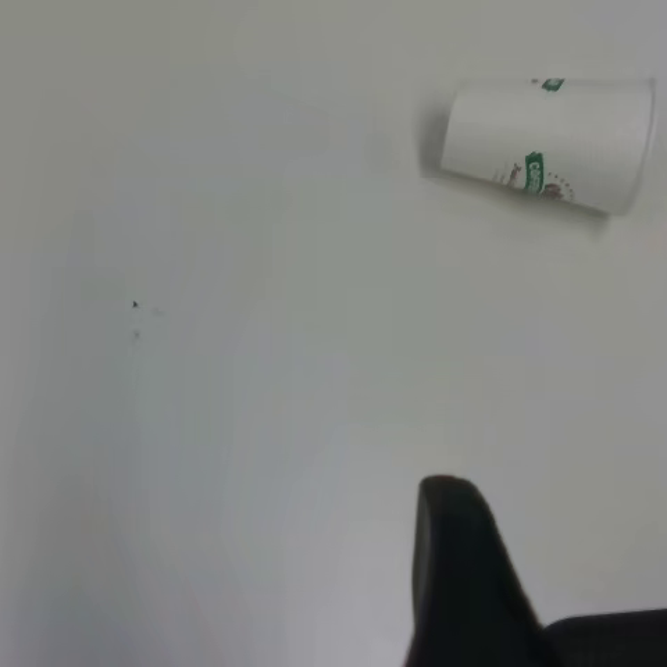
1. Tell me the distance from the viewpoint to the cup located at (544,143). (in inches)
20.3 in
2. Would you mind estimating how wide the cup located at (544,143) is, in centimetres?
7.0 cm
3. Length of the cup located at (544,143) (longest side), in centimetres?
12.0 cm
